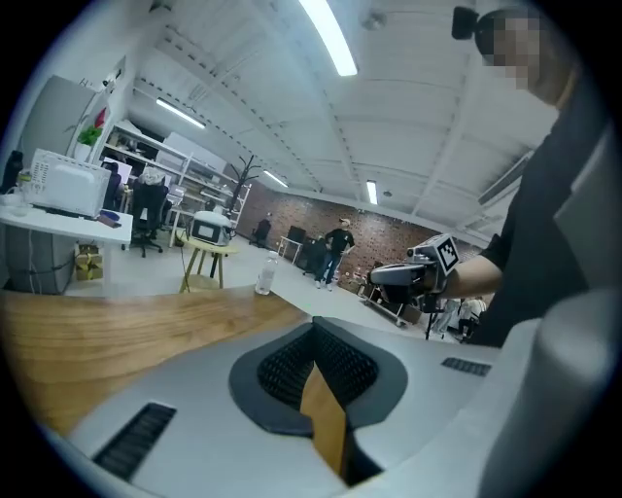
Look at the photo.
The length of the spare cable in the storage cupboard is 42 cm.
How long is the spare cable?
42 cm
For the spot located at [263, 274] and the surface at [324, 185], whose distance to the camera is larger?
surface at [324, 185]
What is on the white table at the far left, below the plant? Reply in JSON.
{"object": "white microwave-like appliance"}
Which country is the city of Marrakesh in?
Morocco
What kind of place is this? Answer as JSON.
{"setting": "indoor workshop or office"}
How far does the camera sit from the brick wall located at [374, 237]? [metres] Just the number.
4.42
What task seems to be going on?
A person seems to be operating hand-held grippers at a wooden table, perhaps to handle something on it.
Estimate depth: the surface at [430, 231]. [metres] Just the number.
3.87
